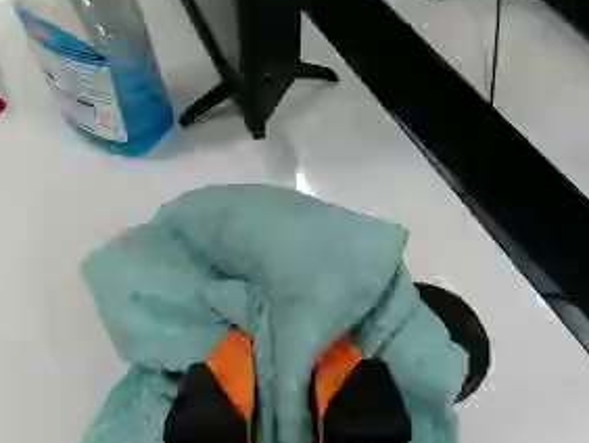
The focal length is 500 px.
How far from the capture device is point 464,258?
380 mm

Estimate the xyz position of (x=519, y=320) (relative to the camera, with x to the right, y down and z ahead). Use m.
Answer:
(0.157, 0.070, 0.350)

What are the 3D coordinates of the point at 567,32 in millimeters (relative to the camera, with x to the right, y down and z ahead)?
(278, -191, 531)

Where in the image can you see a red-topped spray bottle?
[97, 53]

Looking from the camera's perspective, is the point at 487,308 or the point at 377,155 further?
the point at 377,155

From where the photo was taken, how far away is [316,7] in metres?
0.65

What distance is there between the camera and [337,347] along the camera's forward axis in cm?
17.9

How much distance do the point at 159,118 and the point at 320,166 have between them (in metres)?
0.14

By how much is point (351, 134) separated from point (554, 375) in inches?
9.78

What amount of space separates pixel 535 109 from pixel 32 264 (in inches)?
17.53

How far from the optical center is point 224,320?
19.7cm

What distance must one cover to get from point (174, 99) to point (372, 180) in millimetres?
204

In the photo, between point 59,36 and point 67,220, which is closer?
point 59,36

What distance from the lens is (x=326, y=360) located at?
16.5 cm

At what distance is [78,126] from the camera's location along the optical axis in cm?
42.2

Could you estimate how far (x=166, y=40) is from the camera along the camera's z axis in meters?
0.53

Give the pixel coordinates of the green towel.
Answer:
[272,251]

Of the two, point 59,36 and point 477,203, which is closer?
point 59,36

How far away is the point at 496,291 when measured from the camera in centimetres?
36.3
